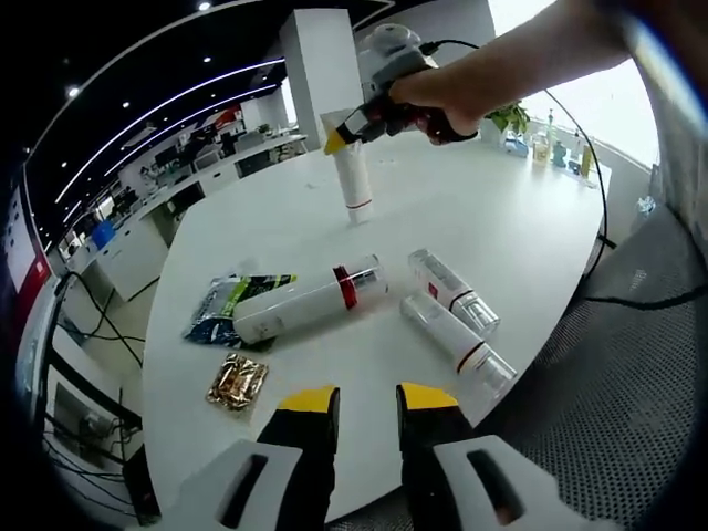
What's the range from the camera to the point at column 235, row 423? around 162mm
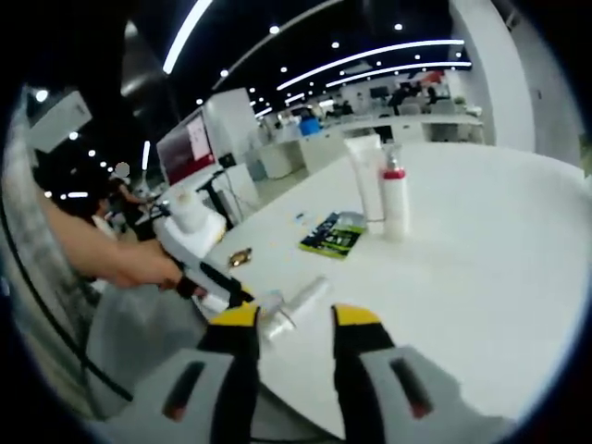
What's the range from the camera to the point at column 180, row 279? around 191mm
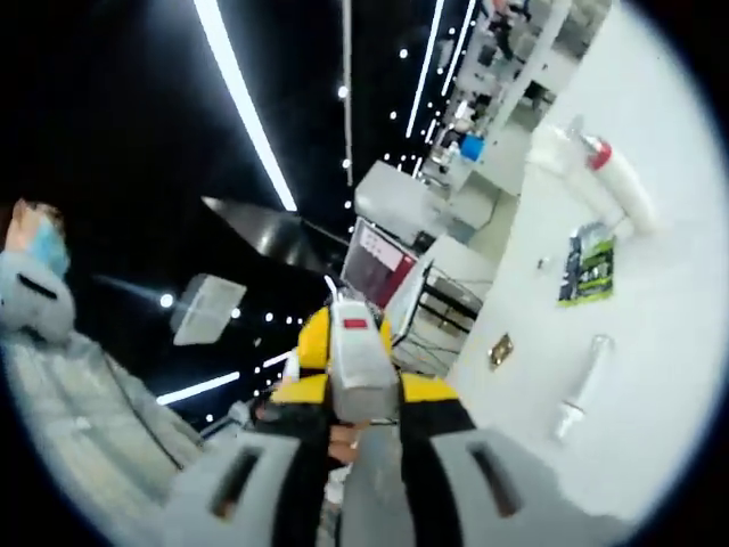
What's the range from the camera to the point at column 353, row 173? around 4562mm
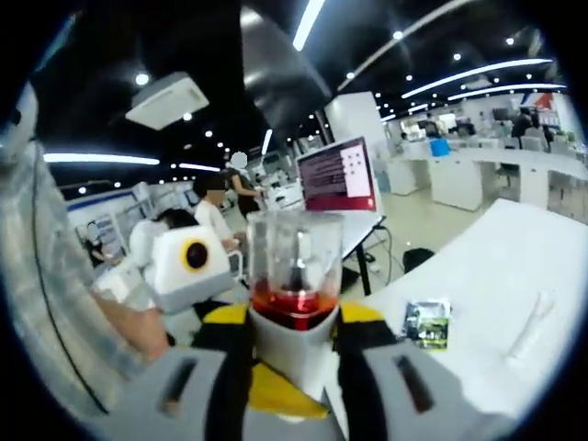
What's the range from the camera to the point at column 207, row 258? around 143mm
